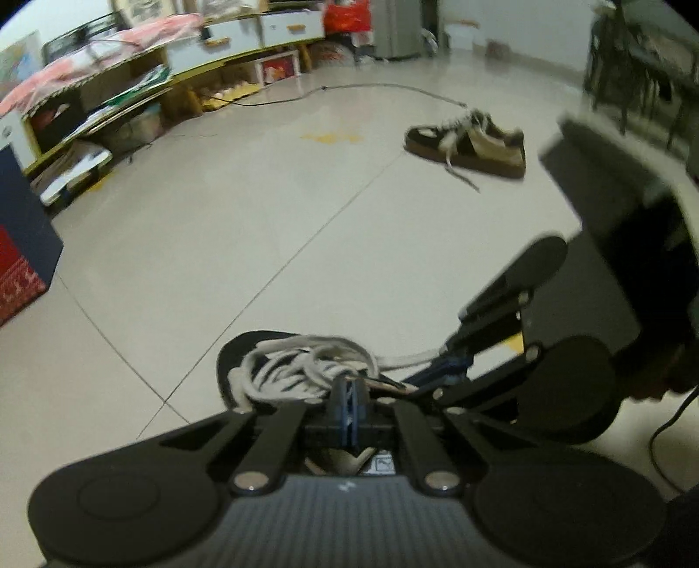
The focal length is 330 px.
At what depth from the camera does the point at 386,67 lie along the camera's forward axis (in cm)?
141.7

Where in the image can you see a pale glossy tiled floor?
(245,209)

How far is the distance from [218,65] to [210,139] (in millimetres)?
465

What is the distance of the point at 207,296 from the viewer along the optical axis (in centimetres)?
39.6

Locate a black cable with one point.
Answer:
[370, 84]

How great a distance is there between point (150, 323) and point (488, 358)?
408 millimetres

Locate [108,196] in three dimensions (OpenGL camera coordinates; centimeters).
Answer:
(-69.0, 32.3, -71.9)

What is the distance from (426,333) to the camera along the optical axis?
1.071 ft

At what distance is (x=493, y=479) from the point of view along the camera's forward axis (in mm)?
57

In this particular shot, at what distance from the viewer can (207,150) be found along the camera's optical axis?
2.546 feet

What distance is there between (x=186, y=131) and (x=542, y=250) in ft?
4.133

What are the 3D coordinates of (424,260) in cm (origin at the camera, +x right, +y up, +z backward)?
(9.7, 5.9, -39.6)

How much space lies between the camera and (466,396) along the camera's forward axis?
156mm

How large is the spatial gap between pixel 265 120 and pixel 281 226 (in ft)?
2.095

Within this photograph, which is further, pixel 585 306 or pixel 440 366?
pixel 440 366

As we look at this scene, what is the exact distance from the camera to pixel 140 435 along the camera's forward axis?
274 mm

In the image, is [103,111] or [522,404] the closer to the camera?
[522,404]

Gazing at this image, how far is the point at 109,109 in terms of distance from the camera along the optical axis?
0.684 metres

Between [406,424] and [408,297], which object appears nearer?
[406,424]
